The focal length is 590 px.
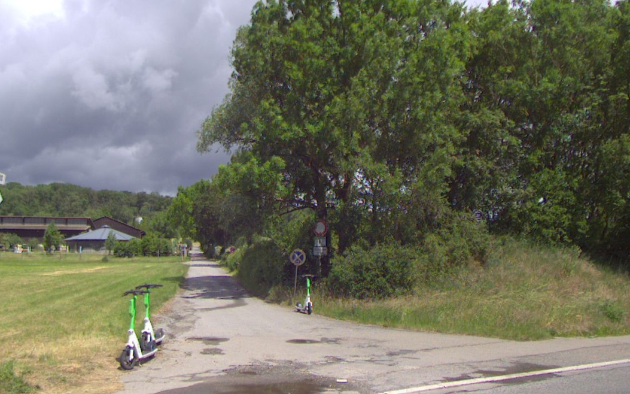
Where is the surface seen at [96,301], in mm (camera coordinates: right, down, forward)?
(-7061, 3210, 18145)

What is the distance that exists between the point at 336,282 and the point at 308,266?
4341 mm

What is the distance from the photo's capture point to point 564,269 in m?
18.9

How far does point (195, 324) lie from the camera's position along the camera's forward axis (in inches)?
525

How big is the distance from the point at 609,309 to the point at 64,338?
43.5ft

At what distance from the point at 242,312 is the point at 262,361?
23.3 feet

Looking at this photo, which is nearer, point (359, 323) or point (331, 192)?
point (359, 323)

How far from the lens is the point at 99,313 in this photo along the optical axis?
14.8 metres

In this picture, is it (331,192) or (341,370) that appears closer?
(341,370)

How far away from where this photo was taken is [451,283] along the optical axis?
17747mm

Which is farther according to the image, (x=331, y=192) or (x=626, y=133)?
(x=331, y=192)

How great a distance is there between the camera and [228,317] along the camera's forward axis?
15.1 m

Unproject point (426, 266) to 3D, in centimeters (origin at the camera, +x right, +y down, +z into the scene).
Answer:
(330, 202, 1841)

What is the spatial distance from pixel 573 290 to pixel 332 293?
6.67 metres

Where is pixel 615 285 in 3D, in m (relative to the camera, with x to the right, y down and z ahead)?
(8.69, 2.56, 18.68)

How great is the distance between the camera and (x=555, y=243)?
68.2 ft

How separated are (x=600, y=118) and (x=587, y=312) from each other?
988 centimetres

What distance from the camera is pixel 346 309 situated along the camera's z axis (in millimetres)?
16714

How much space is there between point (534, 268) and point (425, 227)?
3.47 meters

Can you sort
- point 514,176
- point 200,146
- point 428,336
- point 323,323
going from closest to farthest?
point 428,336, point 323,323, point 514,176, point 200,146

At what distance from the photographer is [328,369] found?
8737 millimetres

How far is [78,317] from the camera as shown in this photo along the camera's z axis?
1394 centimetres

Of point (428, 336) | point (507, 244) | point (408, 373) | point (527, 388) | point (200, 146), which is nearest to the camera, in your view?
point (527, 388)
